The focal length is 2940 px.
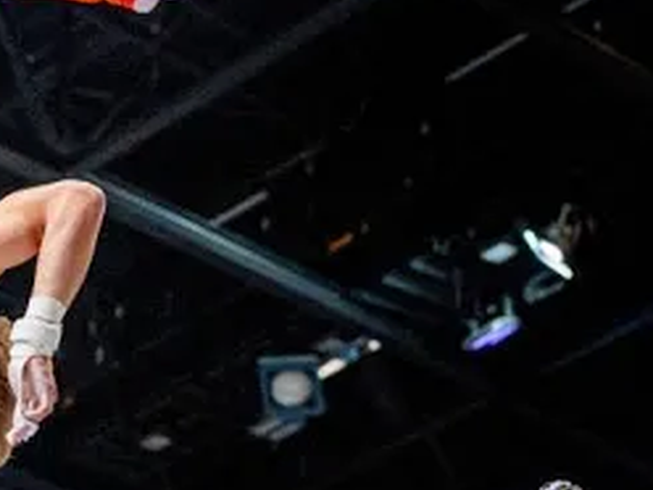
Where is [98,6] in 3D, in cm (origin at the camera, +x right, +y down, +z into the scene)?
(-86, -90, 1103)

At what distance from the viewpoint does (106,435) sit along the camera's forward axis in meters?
12.8

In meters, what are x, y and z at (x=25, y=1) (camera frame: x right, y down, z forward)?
(-1.15, -0.93, 11.15)

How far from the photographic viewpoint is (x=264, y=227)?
38.3 feet

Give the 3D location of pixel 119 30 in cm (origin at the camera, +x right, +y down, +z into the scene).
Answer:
(-78, -81, 1108)

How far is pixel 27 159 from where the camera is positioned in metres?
10.9

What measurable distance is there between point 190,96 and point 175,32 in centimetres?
49

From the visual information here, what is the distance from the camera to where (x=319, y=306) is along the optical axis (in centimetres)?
1176

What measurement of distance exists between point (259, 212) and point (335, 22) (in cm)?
159

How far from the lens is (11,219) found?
6484 millimetres

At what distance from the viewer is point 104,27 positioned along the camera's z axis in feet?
36.5

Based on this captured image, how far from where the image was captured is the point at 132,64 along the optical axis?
37.6ft

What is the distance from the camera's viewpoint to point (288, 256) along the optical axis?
1154 centimetres

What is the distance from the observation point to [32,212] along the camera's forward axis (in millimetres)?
6516
